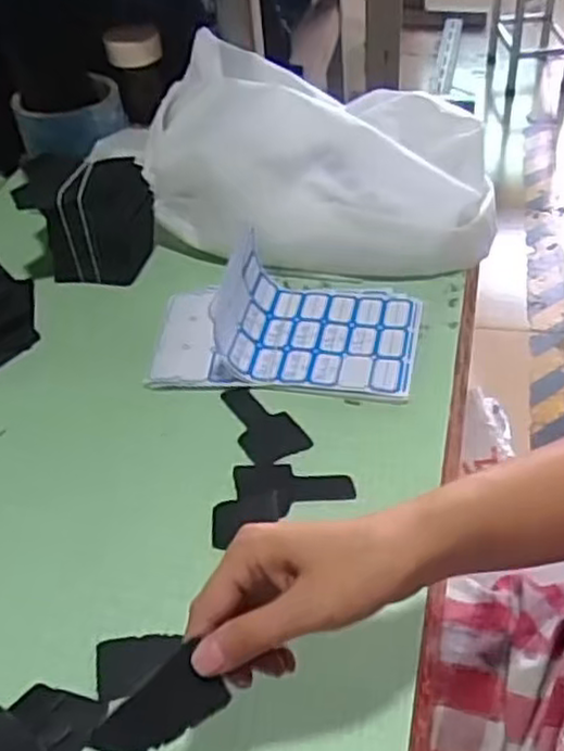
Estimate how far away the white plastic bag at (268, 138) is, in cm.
74.7
